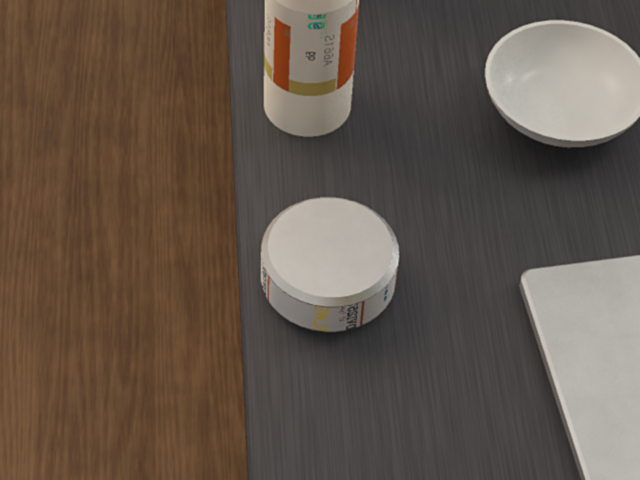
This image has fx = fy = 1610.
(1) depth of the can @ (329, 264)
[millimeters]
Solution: About 984 mm.
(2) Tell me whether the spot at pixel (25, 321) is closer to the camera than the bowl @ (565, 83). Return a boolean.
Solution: False
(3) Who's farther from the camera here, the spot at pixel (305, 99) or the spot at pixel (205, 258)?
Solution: The spot at pixel (205, 258).
